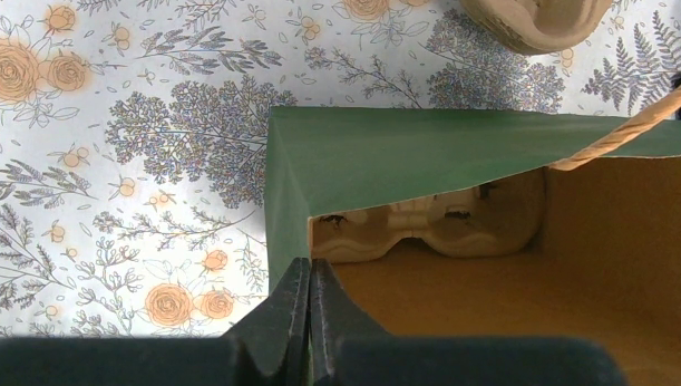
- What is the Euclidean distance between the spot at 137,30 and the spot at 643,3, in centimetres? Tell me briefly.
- That's roughly 41.9cm.
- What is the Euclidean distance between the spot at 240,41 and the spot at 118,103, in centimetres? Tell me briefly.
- That's roughly 10.7cm.
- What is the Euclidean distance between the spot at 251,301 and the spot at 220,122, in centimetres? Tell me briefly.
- That's roughly 15.6cm.
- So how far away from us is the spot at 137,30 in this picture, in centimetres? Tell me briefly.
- It's roughly 36.1cm from the lens.
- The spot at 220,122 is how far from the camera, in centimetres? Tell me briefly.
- 38.3cm.
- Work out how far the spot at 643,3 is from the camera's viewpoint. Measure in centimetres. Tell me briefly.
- The spot at 643,3 sits about 41.9cm away.
